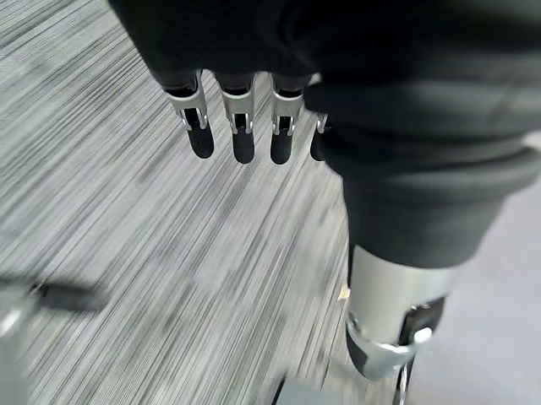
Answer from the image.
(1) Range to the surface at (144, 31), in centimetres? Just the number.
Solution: 6.8
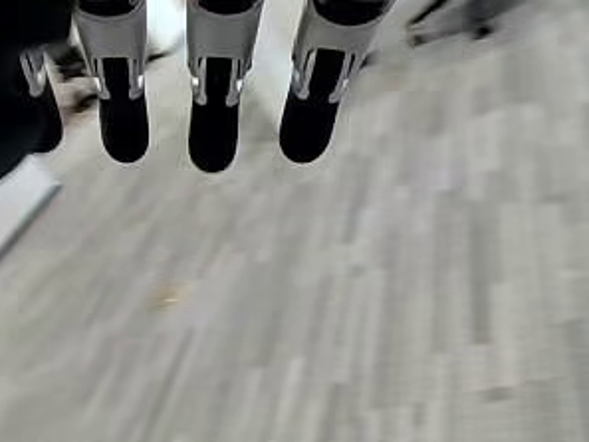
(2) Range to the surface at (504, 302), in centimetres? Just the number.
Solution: 115.4
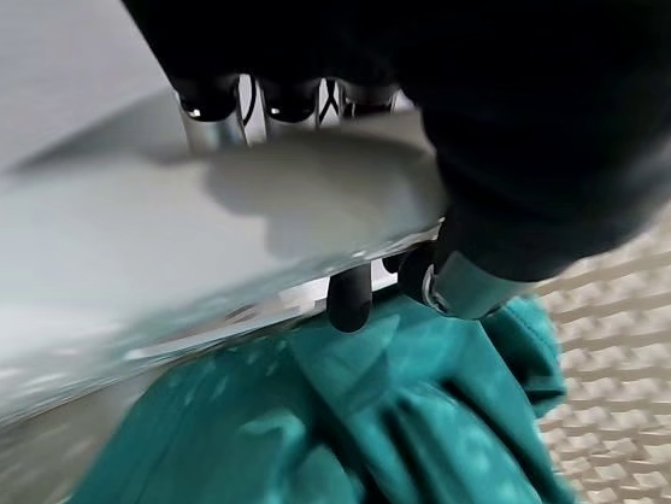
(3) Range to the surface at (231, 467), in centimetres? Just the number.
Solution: 11.2
